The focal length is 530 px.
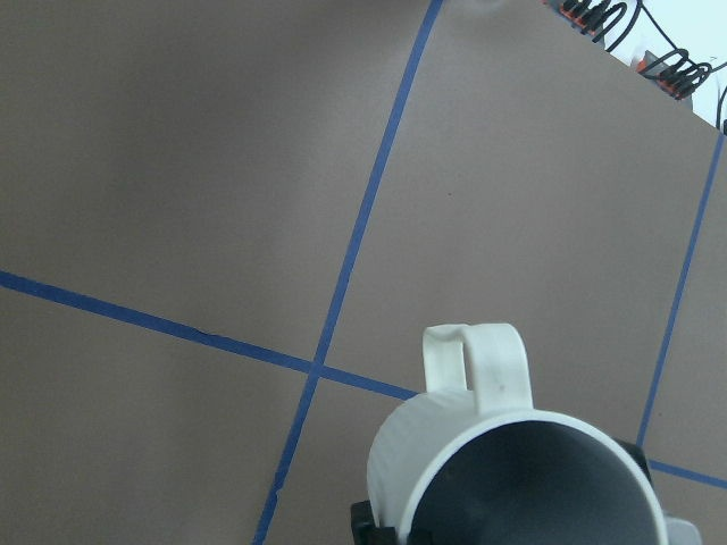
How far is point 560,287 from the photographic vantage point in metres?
0.539

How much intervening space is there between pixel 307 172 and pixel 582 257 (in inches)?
11.98

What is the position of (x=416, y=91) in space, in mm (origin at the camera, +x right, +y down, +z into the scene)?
(46, -163, 469)

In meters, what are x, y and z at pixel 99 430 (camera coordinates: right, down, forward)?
(-0.189, 0.111, 0.377)

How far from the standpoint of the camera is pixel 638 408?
588mm

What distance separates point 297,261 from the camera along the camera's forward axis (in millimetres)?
431

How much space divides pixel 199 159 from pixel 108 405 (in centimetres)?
19.2

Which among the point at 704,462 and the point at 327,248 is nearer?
the point at 327,248

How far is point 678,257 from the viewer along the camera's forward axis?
1.987ft

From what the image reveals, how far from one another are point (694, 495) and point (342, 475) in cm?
46.1

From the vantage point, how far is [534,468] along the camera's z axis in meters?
0.216

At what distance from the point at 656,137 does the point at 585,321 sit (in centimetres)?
22.4

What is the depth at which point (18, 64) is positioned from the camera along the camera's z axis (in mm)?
352

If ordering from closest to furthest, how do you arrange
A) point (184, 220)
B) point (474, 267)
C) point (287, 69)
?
point (184, 220)
point (287, 69)
point (474, 267)

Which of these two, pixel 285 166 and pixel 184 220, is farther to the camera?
pixel 285 166

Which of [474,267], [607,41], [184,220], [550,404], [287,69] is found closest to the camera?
[184,220]

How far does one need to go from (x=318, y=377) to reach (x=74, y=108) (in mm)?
270

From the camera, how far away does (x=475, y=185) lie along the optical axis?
496 millimetres

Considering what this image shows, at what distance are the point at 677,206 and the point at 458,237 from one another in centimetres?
29.6

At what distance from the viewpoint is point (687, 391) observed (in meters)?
0.619

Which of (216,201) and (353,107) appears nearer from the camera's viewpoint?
(216,201)

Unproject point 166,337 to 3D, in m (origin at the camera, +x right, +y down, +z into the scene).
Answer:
(-0.147, 0.046, 0.393)

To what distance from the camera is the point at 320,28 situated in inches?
17.02
